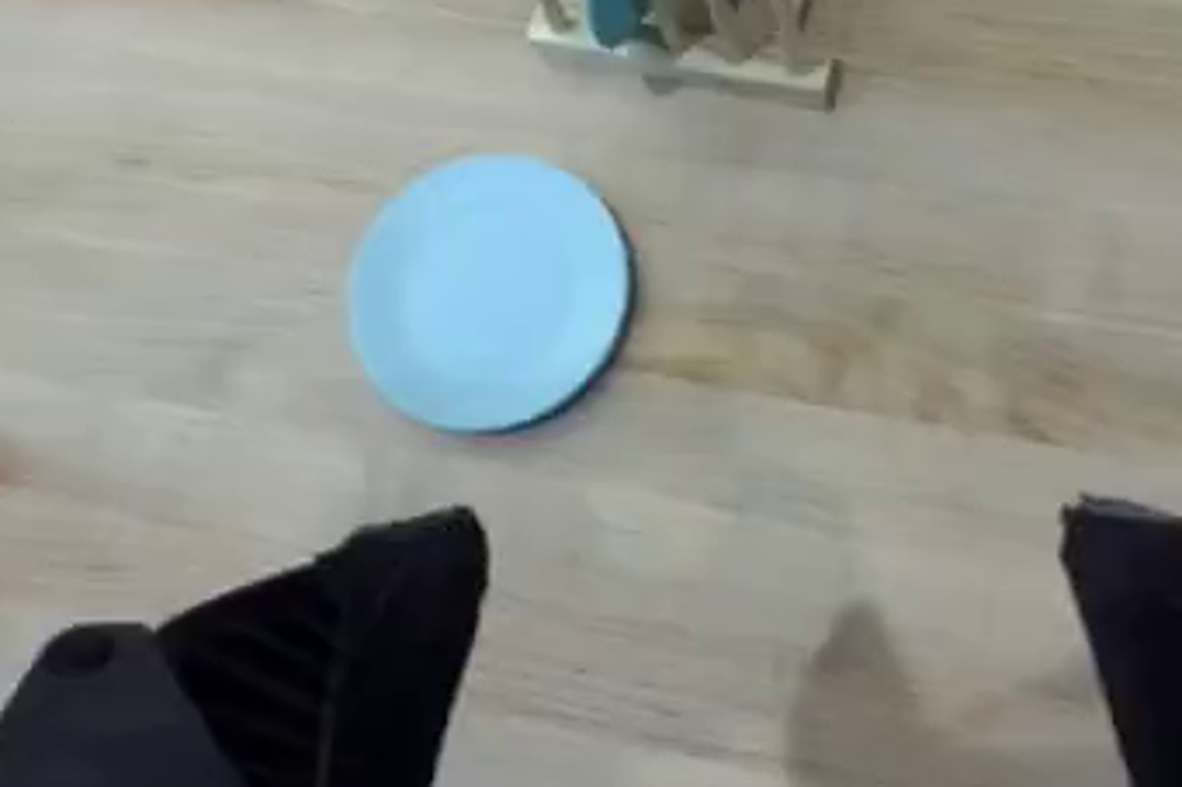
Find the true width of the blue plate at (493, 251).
Roughly 4.6 inches.

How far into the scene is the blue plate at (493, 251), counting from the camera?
About 20.0 inches.

